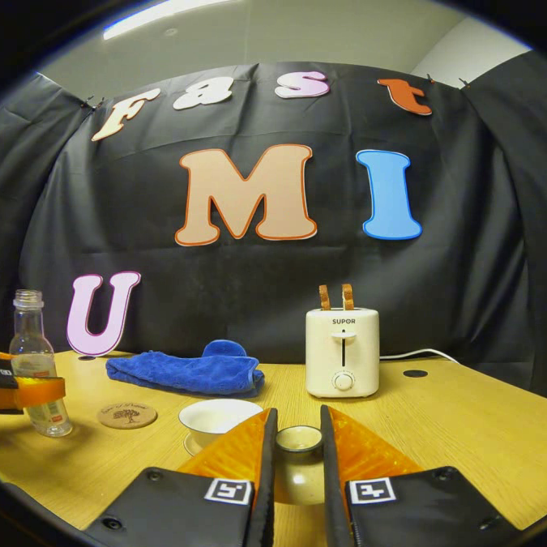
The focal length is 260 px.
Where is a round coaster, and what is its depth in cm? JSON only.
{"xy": [124, 416], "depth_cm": 27.9}
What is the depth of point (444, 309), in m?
0.64
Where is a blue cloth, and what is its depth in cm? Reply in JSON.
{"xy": [221, 373], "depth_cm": 44.6}
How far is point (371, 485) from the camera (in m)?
0.06
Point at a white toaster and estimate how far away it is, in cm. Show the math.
Location: (344, 357)
Edges: (305, 352), (379, 352)
Apparent span = 379 - 305 = 74 px
Actual span ≈ 12.6 cm
Distance from the camera = focal length × actual span / apparent span = 260 × 12.6 / 74 = 44.3 cm
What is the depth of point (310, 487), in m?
0.09
